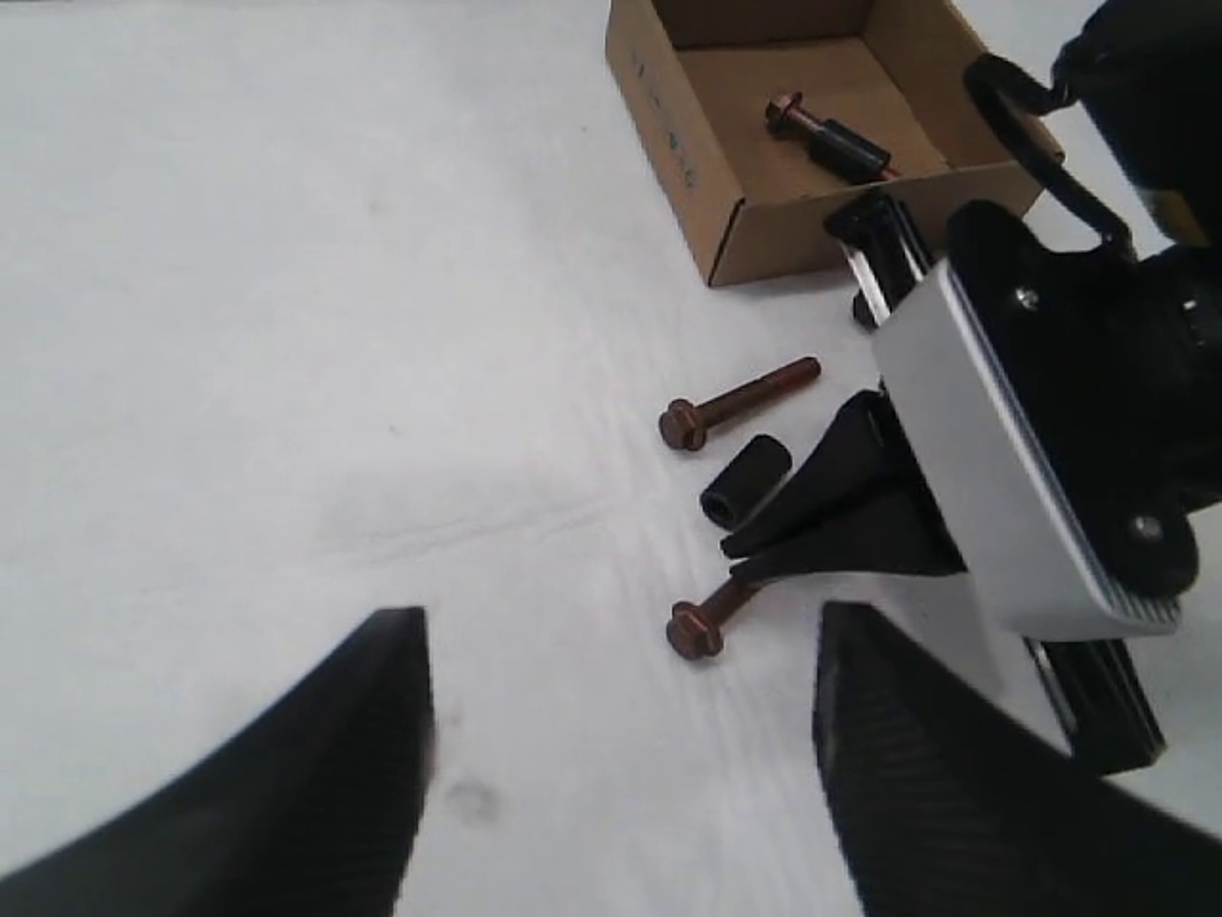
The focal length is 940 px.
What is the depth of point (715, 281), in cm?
39.0
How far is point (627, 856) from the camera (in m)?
0.271
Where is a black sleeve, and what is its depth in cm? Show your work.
Location: (743, 482)
Edge pixels: (709, 518), (782, 445)
Size in the image = √((782 - 709)² + (518 - 445)²) = 103 px
True size ≈ 3.8 cm
Depth = focal length × true size / size in the image = 940 × 3.8 / 103 = 34.7 cm
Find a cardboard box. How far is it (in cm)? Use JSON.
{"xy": [688, 132], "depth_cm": 38.3}
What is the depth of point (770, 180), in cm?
43.1
